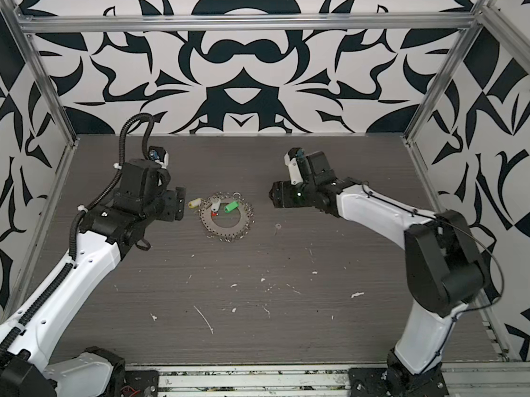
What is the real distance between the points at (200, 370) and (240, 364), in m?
0.09
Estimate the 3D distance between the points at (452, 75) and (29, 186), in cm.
126.6
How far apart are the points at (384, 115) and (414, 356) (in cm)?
81.5
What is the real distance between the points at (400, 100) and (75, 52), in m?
1.02
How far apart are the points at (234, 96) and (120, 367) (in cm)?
80.9
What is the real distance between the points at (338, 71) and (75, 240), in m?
0.90
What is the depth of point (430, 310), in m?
0.52
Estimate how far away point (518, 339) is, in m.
0.83
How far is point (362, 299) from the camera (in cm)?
88.5
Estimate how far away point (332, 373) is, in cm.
78.6
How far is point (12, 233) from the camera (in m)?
0.95
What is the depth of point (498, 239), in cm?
89.0
